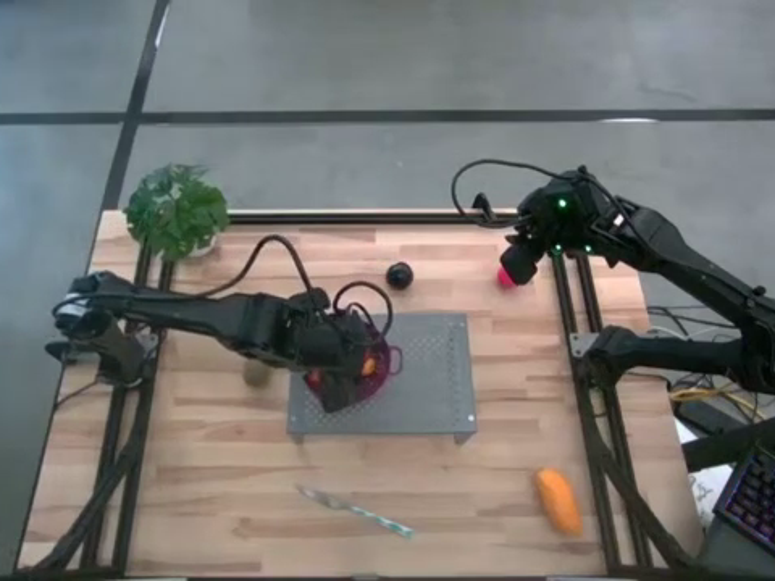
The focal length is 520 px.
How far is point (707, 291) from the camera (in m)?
0.67
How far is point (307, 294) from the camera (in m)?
0.78
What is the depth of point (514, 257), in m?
0.82
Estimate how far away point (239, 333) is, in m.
0.59
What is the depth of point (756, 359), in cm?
66.7
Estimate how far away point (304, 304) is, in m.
0.78
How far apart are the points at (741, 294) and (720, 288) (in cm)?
2.6
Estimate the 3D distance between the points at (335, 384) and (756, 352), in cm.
55.7
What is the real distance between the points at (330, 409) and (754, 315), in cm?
56.2
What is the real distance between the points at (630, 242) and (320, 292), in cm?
43.3
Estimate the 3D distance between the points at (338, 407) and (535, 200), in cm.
43.8
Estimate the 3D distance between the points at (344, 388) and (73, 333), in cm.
36.2
